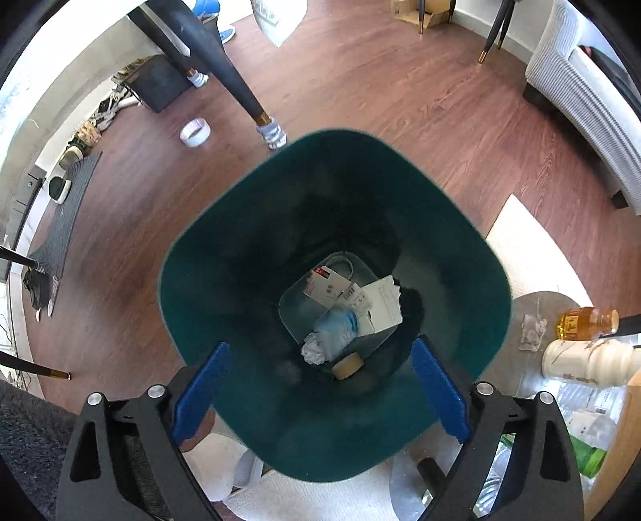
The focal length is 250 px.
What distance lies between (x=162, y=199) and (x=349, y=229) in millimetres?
502

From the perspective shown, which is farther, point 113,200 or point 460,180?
point 113,200

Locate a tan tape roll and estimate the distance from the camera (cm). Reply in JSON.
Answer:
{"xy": [348, 367], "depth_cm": 36.5}

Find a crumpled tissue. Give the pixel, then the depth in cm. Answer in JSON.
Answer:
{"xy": [314, 351], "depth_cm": 34.2}

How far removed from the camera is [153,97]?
560mm

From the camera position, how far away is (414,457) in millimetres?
240

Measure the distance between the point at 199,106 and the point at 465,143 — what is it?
2.598 feet

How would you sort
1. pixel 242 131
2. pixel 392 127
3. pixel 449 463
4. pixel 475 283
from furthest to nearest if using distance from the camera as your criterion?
pixel 242 131 → pixel 392 127 → pixel 449 463 → pixel 475 283

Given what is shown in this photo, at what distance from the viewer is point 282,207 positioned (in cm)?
23.6

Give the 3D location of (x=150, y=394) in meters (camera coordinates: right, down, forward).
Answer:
(-0.059, 0.043, 0.062)

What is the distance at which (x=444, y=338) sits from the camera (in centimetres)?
22.1

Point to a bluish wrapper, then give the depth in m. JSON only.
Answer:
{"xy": [339, 327], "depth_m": 0.357}

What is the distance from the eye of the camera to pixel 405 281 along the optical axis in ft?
1.09

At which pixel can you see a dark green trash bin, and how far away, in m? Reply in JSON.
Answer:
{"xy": [224, 257], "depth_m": 0.231}

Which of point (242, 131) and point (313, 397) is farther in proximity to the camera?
point (242, 131)

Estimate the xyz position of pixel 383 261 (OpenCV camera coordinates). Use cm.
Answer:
(9.6, -1.4, 36.3)

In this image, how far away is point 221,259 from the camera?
229 mm

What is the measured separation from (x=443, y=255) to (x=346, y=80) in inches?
24.95

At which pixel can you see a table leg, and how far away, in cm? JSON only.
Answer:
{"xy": [236, 92], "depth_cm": 34.5}

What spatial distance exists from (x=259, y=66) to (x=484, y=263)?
0.91m

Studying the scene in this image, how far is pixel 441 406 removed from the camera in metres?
0.07

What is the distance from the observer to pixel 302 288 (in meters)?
0.43
